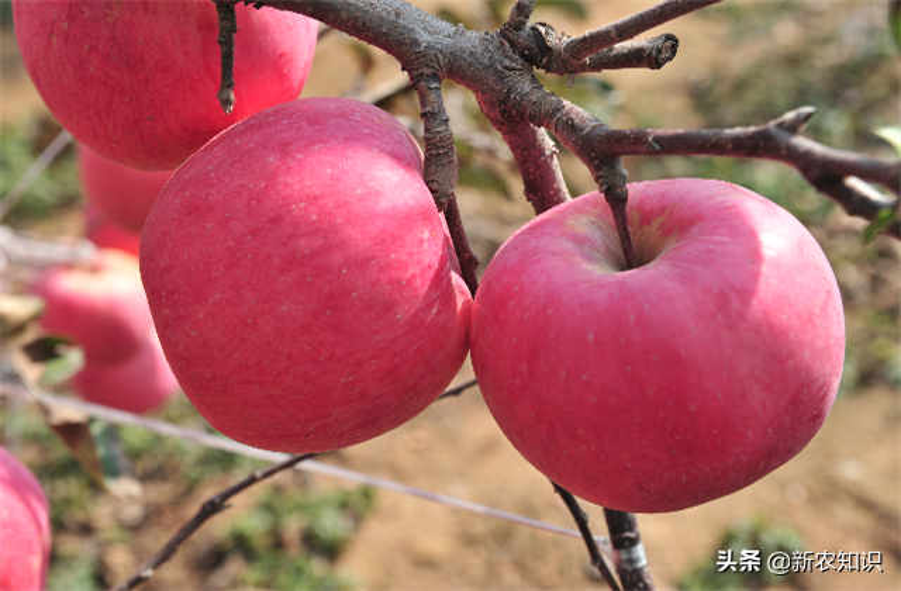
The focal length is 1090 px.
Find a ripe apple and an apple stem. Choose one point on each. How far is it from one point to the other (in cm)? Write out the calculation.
Ripe apple: at (659, 345), depth ≈ 24.4 cm
Apple stem: at (618, 206), depth ≈ 25.3 cm
Offset in the image plane ≈ 3.3 cm
Depth offset = 25.3 - 24.4 = 0.9 cm
Total distance = sqrt(offset in the image plane^2 + depth offset^2) = sqrt(3.3^2 + 0.9^2) = 3.4 cm
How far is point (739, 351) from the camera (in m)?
0.24
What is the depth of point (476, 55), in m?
0.28
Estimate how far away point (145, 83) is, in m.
0.29
